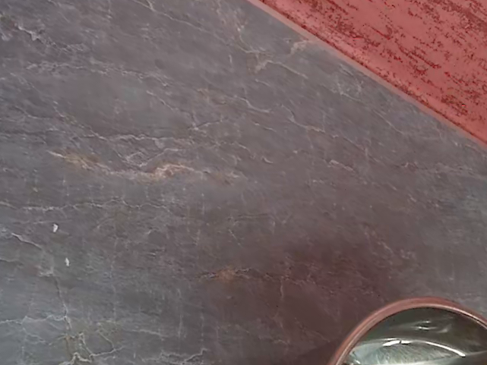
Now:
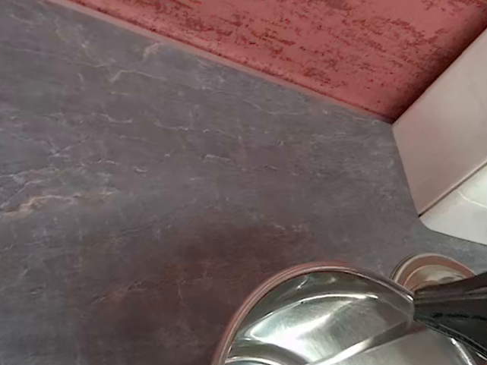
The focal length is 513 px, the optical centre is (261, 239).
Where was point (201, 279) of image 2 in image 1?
[304, 281]
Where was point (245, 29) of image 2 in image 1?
[393, 44]
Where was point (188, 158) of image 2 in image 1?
[313, 159]
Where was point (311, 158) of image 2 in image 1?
[433, 187]
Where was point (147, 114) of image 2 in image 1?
[284, 108]
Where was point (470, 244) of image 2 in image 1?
out of view
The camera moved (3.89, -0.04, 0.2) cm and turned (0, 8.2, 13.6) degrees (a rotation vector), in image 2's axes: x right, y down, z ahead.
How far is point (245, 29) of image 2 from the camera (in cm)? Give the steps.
Match in image 1: (393, 44)
Lens distortion: small, but non-square pixels can throw off triangulation
Estimated depth ≈ 71.4 cm
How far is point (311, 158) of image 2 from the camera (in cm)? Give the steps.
Match in image 1: (433, 187)
Lens distortion: small
Without the rotation = (433, 187) rotated by (0, -8.2, -13.6) degrees = (339, 160)
Shift in x = 339 - 311 = 28 px
Pixels from centre = 339 - 261 = 78 px
Depth = (focal length × move right - pixels from centre × move ahead) / shift = (513 × 3.89 - 78 × 0.2) / 28 = (1995.57 - 15.6) / 28 = 1979.97 / 28 = 70.7 cm
